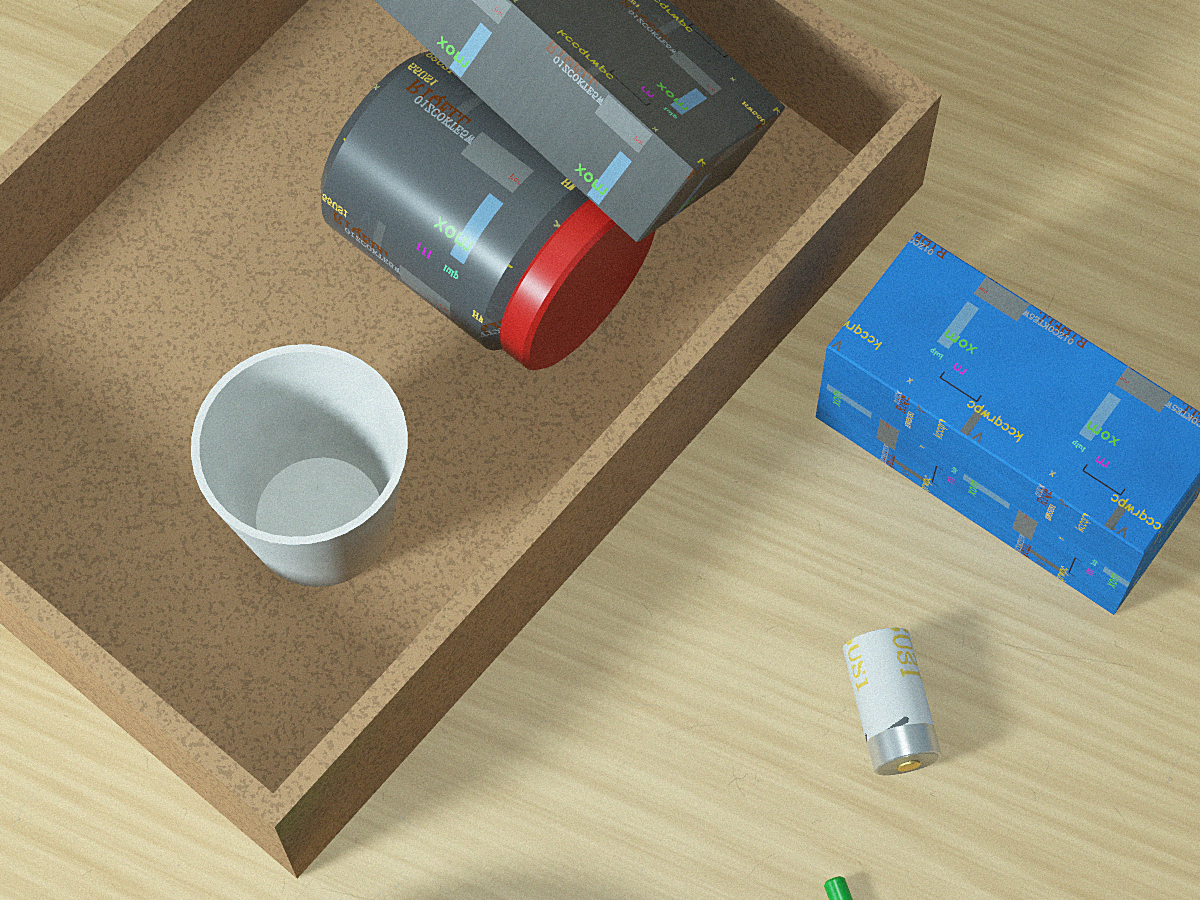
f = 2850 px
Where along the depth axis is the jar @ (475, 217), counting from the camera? 107.2 cm
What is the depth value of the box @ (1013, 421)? 105.6 cm
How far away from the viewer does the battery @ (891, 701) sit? 106.0 cm
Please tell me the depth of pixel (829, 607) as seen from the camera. 110.2 cm
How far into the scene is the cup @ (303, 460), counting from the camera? 111.9 cm
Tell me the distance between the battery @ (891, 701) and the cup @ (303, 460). 24.9 cm
